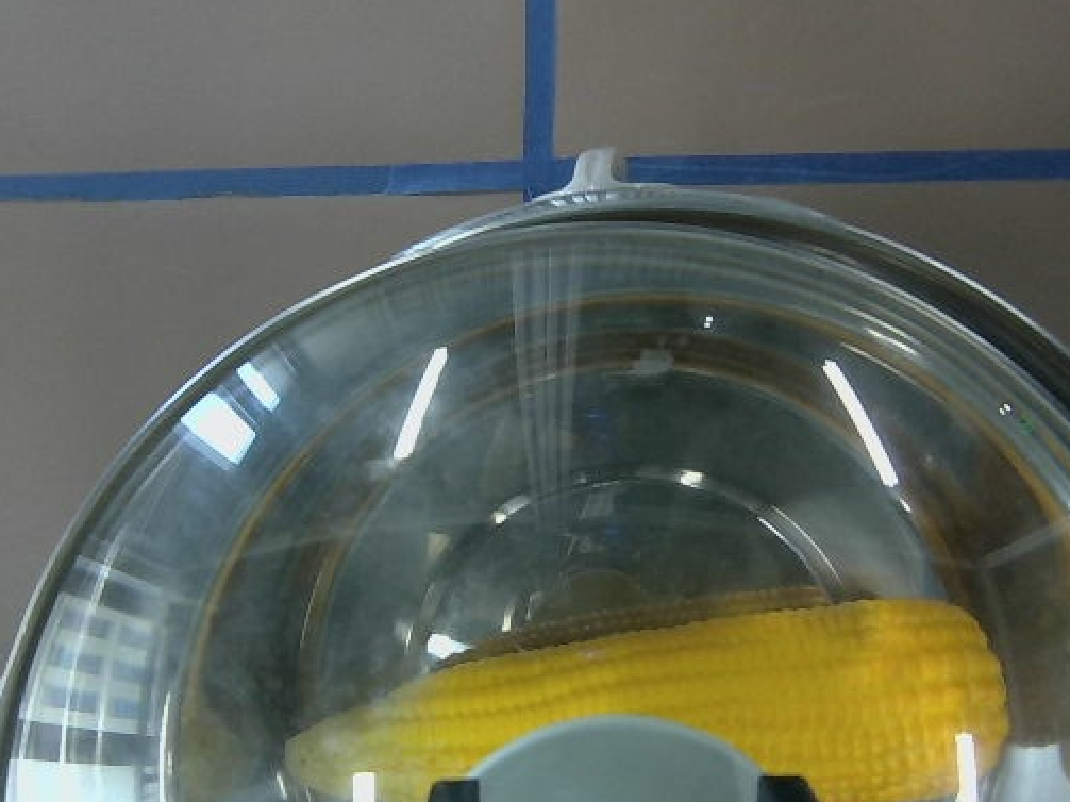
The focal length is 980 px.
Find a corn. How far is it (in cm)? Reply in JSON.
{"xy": [711, 705], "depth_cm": 23.3}
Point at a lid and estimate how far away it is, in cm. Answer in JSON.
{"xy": [560, 452], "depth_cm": 27.2}
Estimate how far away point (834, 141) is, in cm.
32.0
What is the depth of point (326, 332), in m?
0.213
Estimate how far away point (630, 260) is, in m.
0.213
